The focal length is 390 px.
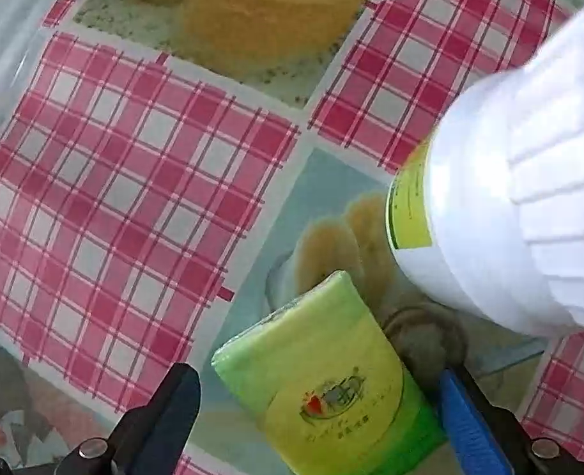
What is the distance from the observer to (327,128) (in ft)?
0.424

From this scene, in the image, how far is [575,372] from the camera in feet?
0.384

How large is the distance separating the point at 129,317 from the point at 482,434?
115mm

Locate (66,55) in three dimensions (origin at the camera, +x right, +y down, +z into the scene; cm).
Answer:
(-9.6, -7.9, 13.4)

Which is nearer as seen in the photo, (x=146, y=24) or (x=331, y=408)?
(x=331, y=408)

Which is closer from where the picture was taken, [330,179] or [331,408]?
[331,408]

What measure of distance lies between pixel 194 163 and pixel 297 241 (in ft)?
0.145

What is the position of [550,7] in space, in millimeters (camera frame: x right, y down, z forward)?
(114, -109, 127)

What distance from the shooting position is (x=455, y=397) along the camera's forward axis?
9.5cm

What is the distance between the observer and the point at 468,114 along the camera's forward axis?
62 mm

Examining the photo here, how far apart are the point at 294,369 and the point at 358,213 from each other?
0.181 ft

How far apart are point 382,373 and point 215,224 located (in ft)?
0.232

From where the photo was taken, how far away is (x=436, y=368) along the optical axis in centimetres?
12.3

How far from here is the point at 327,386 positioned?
0.100 meters

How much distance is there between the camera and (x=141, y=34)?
0.133m

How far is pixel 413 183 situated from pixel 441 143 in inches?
0.61

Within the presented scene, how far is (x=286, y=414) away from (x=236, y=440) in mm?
35

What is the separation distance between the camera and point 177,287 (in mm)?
127

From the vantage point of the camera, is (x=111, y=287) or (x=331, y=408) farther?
(x=111, y=287)

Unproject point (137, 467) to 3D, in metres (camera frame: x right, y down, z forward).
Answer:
(-0.034, 0.048, 0.069)

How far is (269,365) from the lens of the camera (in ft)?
0.335
